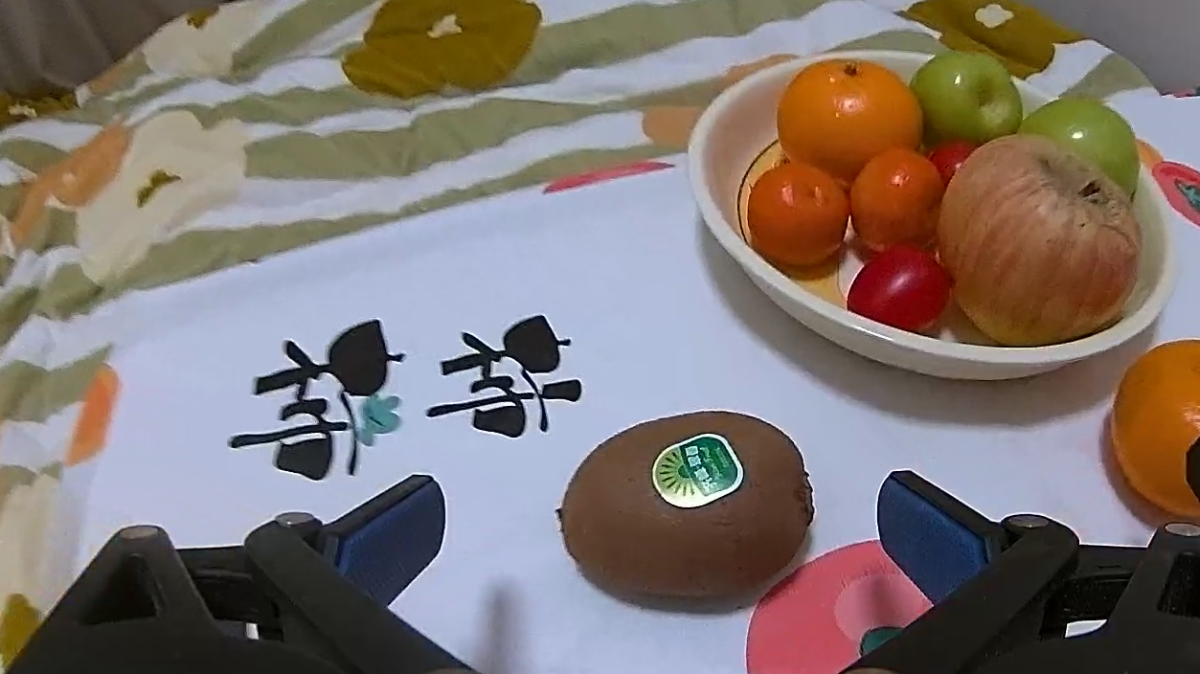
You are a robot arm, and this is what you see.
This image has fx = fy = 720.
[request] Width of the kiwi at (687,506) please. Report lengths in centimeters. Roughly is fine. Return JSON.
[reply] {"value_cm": 6}
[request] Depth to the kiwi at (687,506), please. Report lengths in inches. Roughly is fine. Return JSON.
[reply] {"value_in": 7}
